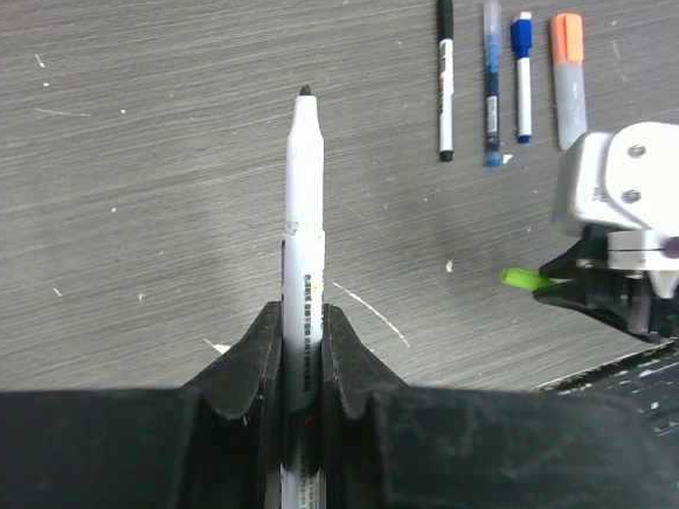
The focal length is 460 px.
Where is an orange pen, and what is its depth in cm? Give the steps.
Pixel: (566, 26)
Endpoints: (554, 82), (583, 80)
Size in pixels = √((583 − 554)² + (82 − 80)²) = 29 px
True size ≈ 2.3 cm
Distance from the camera = focal length × true size / size in pixels = 460 × 2.3 / 29 = 36.5 cm
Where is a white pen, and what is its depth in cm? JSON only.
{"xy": [303, 246], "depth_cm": 10.2}
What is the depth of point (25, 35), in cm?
32.4
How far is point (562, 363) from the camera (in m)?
0.382
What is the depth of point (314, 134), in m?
0.097
